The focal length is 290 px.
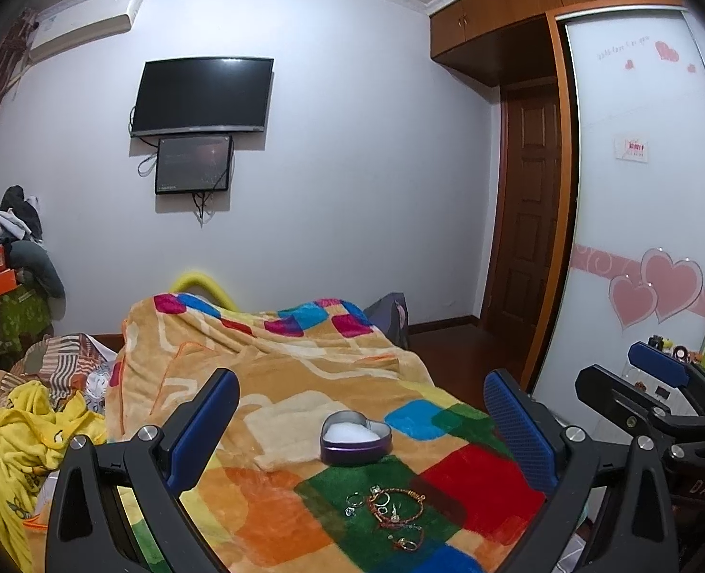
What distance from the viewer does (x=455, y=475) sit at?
30.8 cm

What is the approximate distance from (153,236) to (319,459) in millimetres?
1445

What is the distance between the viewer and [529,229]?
69.47 inches

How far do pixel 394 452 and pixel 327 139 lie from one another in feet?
5.134

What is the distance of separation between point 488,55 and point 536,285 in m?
1.619

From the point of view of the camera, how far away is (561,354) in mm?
1034

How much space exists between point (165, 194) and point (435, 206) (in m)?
1.674

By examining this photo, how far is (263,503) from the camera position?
23.7cm

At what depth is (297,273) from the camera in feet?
5.412

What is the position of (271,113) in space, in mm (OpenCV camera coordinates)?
(-439, -928, 1333)

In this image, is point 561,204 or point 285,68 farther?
point 285,68

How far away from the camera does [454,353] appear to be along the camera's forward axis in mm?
1874

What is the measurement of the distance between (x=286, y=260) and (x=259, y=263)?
0.152 metres

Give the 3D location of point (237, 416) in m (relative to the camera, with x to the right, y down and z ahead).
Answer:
(-0.188, 0.209, 0.416)

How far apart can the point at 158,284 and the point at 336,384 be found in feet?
4.317

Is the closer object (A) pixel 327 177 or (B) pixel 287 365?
(B) pixel 287 365

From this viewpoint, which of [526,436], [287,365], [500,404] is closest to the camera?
[526,436]

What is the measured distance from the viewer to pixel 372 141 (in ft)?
5.247

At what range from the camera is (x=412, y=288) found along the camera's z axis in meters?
2.013

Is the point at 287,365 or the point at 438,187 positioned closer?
the point at 287,365

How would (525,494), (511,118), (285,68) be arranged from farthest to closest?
(511,118), (285,68), (525,494)

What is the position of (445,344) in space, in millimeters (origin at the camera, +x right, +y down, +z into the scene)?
(670, 416, 2015)

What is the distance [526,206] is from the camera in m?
1.773
